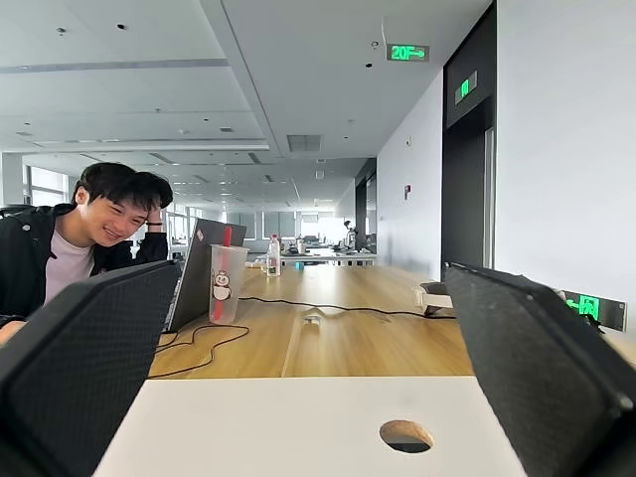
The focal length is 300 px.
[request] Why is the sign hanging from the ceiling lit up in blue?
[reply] It's lit in green, not blue.
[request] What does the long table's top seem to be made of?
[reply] It seems to be made of wood, or a board with a wood-look finish.
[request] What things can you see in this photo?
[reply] There is a smiling person, a laptop, a cup with a straw, a bottle, cables, a long table and some green lit signs.
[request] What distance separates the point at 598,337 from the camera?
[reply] About 50 mm
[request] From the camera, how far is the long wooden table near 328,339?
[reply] About 545 mm
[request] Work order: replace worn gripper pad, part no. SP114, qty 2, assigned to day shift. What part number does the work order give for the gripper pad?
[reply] The part number given is SP114.
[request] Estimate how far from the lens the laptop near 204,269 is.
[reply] About 633 mm
